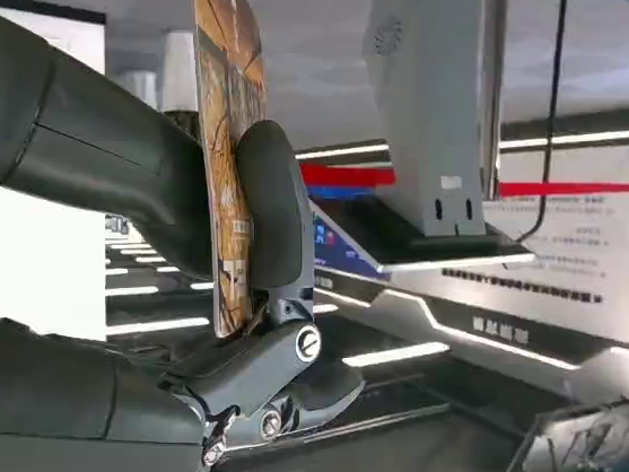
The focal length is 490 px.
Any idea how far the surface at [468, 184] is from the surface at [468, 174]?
Approx. 2.4 cm.
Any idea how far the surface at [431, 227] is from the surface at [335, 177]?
Approx. 27.7 cm.
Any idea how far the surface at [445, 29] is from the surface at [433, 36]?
Approx. 3.8 cm.
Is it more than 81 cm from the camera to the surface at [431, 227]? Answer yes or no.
Yes.
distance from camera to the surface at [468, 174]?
Approx. 121.0 cm.
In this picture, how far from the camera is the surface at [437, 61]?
Approx. 115.9 cm.
